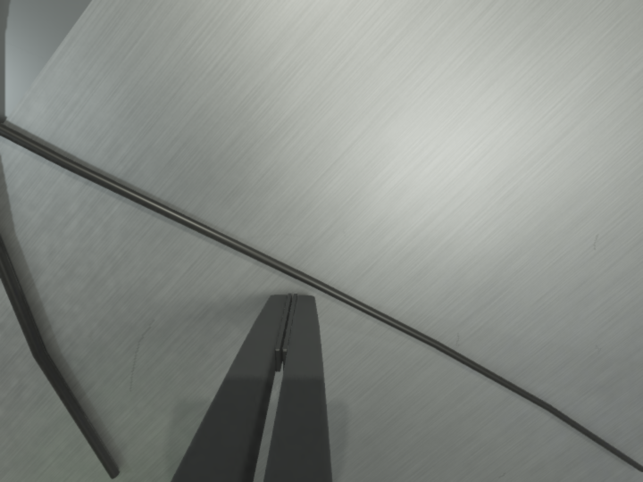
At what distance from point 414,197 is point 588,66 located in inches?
2.74

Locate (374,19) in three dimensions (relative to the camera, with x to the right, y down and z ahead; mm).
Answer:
(16, -66, 83)

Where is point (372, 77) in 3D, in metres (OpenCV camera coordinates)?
(0.016, -0.051, 0.087)

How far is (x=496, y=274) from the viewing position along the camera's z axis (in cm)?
11.0

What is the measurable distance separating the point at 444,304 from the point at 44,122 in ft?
0.483

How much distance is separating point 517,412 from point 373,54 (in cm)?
16.4

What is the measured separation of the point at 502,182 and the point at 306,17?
84 mm

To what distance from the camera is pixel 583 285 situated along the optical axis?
0.115 meters

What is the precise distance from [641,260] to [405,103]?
4.68 inches

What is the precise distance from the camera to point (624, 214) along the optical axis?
108 mm

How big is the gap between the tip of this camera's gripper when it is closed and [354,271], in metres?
0.025

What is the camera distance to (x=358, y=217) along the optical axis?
0.099 meters

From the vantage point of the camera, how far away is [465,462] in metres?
0.138

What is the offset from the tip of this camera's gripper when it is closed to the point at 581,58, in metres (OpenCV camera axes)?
(0.095, -0.082, -0.013)

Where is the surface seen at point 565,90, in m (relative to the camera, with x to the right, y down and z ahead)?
(0.082, -0.050, 0.094)

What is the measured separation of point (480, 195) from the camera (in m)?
0.101

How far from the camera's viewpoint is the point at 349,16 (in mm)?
82

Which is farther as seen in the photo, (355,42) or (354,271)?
(354,271)

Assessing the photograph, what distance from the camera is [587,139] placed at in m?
0.099

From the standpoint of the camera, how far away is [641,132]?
0.100 metres

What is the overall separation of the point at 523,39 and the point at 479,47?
0.58 inches

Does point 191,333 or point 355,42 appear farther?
point 191,333

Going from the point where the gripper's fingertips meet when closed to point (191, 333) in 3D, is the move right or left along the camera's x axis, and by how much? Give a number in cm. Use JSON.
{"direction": "left", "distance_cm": 3.8}
